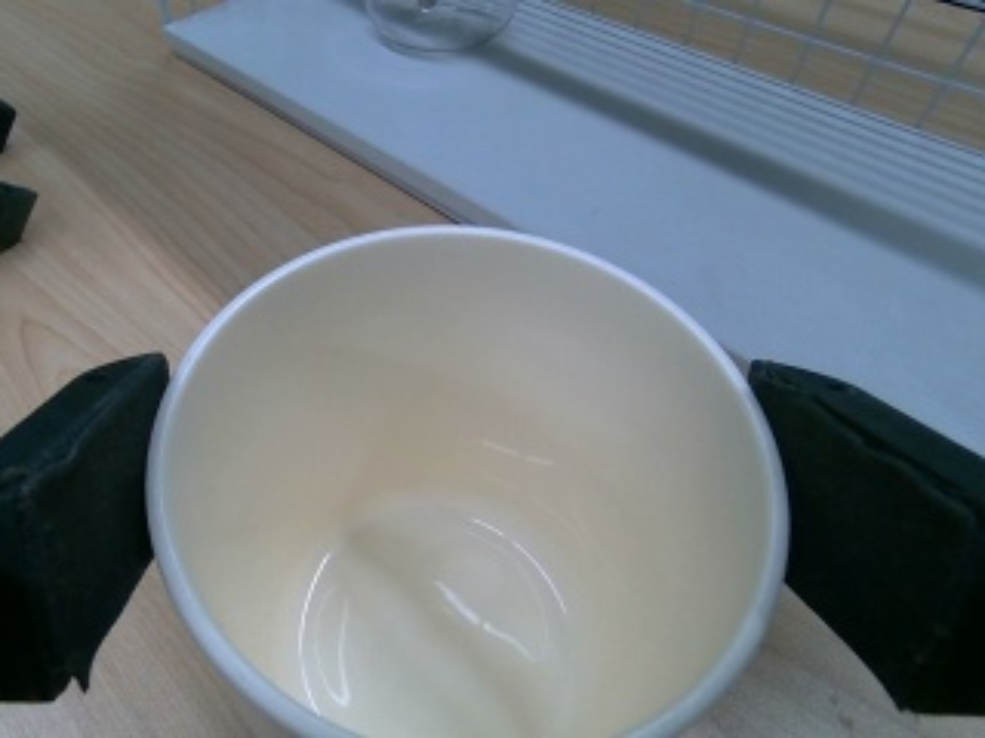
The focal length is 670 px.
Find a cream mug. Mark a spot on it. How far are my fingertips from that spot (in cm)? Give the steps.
Where the fingertips would meet: pixel (448, 407), depth ~ 11.2 cm
Cream mug: pixel (466, 496), depth ~ 14.4 cm
Forward = object depth - fingertip depth = 14.4 - 11.2 = 3.2 cm
Right of the fingertips ~ 0.6 cm
Down from the fingertips ~ 2.1 cm
Total distance = sqrt(forward**2 + right**2 + down**2) = sqrt(3.2**2 + 0.6**2 + 2.1**2) = 3.9 cm
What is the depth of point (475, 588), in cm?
13.5
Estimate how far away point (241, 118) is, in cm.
31.1
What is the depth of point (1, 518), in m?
0.06
